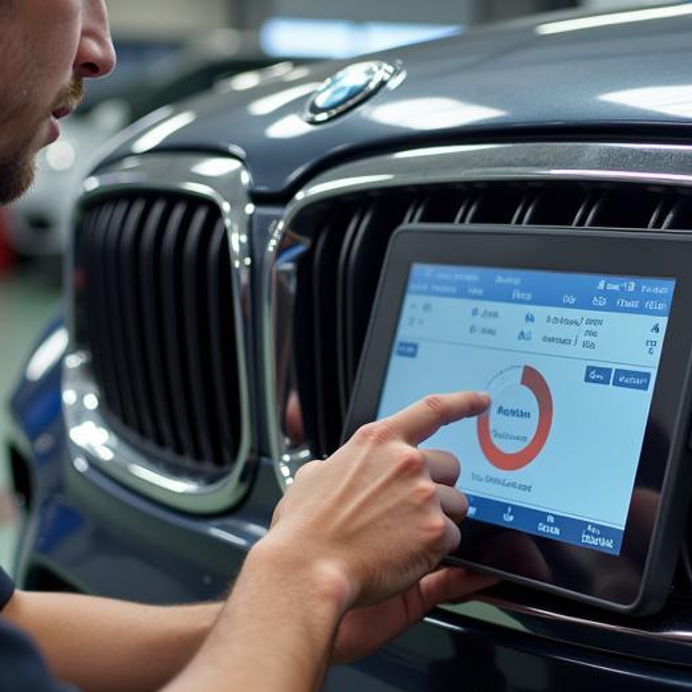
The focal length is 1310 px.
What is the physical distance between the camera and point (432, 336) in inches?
42.6

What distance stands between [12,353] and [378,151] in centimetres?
566

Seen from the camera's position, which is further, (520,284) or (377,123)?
(377,123)

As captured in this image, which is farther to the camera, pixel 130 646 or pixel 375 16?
pixel 375 16

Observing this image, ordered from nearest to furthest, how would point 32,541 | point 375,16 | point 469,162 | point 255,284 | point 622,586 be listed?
point 622,586, point 469,162, point 255,284, point 32,541, point 375,16

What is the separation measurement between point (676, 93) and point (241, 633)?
0.49 m

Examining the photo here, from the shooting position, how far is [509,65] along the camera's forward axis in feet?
3.81

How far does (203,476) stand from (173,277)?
230mm

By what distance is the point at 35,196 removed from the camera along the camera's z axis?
9502 millimetres

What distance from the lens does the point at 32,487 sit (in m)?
1.82

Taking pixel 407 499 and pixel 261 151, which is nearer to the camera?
pixel 407 499

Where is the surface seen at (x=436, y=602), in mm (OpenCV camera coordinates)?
(70, 197, 1007)

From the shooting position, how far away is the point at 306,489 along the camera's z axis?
940 millimetres

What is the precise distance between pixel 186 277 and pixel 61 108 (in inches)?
16.7

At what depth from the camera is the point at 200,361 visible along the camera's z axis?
1442mm

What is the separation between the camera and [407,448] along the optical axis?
0.95 meters

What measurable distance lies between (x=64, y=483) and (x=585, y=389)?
0.89 meters

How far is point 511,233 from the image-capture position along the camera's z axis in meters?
1.02

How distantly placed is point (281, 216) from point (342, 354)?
0.51 feet

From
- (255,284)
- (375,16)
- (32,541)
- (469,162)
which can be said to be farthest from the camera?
(375,16)

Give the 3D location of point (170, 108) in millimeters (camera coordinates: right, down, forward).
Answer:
(-238, -324, 1782)

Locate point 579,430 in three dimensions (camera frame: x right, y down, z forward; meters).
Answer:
(0.17, 0.06, 0.95)

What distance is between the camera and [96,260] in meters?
1.71
